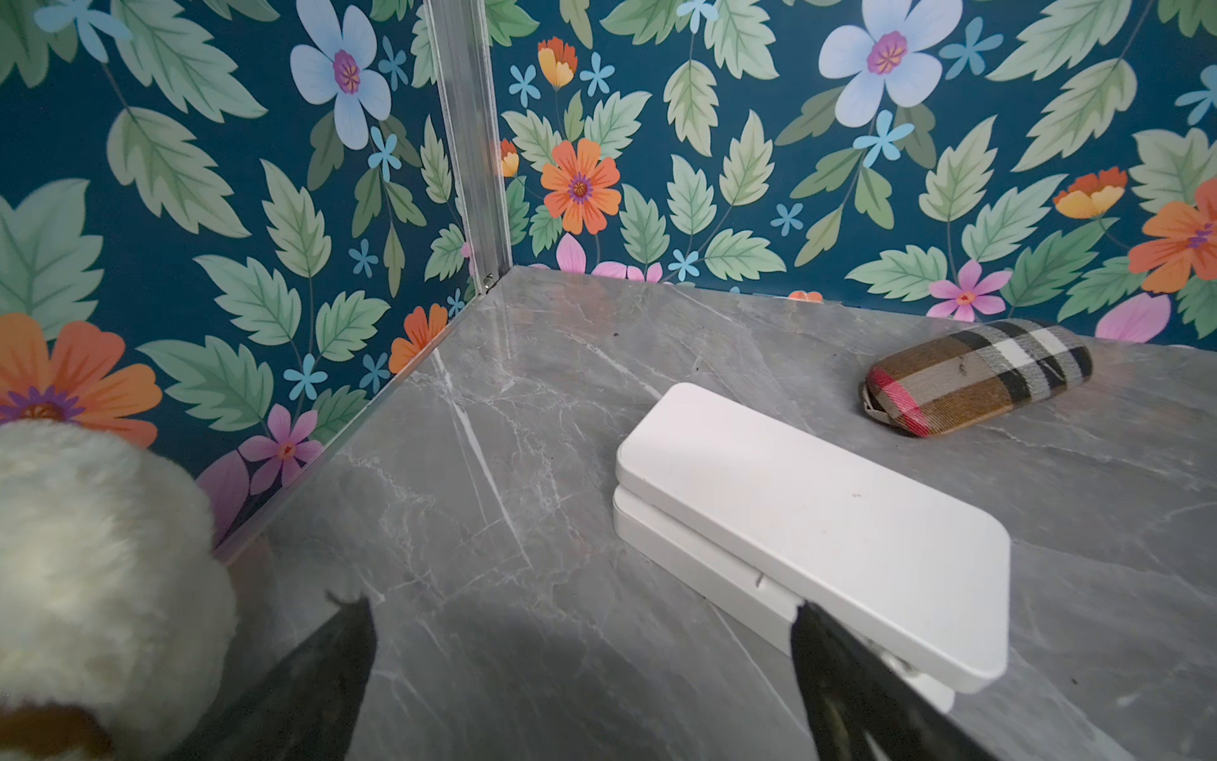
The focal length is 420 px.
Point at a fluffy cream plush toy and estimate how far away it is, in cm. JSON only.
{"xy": [99, 560], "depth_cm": 11.4}
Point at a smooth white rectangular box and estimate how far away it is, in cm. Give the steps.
Position in the image: (811, 526)
Edge pixels: (774, 646), (857, 455)
Size in pixels = sqrt((857 - 774)^2 + (646 - 455)^2) = 208 px
True size: about 8.4 cm
Distance = focal length * true size / size in pixels = 420 * 8.4 / 208 = 17.0 cm
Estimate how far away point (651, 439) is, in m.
0.199
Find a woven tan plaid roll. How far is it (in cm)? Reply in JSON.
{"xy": [974, 385], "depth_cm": 26.1}
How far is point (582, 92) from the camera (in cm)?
39.5
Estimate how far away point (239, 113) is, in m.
0.249
